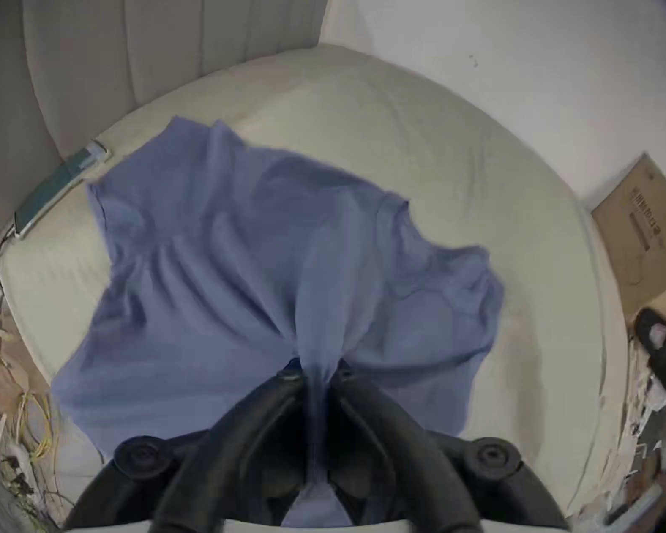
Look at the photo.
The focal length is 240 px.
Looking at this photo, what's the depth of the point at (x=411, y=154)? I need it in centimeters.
Maybe 32.9 centimeters.
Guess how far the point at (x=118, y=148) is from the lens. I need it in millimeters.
Maybe 211 millimeters.
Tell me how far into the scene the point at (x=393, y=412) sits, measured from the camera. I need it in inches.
Approximately 2.6 inches.
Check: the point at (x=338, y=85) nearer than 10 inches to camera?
No
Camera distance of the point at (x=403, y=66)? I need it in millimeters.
Maybe 697 millimeters.
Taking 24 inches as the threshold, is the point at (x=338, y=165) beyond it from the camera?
No
